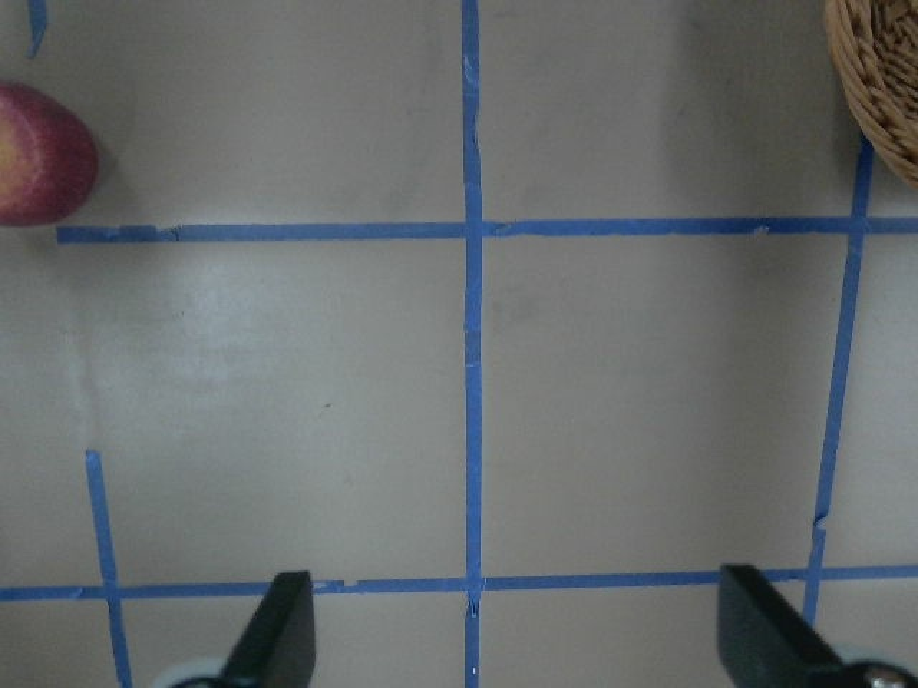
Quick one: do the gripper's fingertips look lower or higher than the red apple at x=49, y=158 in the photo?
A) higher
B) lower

B) lower

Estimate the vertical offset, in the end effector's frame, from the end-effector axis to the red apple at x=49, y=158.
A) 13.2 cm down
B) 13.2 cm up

B) 13.2 cm up

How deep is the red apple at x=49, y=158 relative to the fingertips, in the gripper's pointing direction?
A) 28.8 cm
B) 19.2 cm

B) 19.2 cm

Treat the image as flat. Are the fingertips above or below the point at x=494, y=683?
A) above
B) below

A) above

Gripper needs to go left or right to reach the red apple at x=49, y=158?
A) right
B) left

B) left

